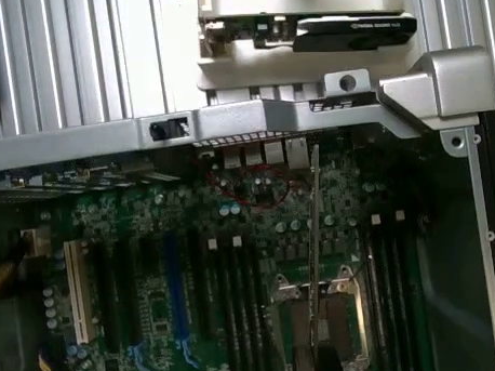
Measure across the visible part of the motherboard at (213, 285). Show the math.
Physical size ~ 32.2 cm
Edges: (46, 309), (416, 257)
Apparent size = sqrt((416 - 46)**2 + (309 - 257)**2) = 374 px
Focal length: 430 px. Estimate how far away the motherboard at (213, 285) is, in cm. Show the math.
Distance = focal length * physical size / apparent size = 430 * 32.2 / 374 = 37.0 cm
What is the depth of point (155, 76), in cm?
38.7
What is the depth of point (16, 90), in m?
0.385
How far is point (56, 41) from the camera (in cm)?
38.7
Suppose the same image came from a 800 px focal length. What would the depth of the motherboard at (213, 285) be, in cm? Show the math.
Distance = focal length * physical size / apparent size = 800 * 32.2 / 374 = 68.9 cm
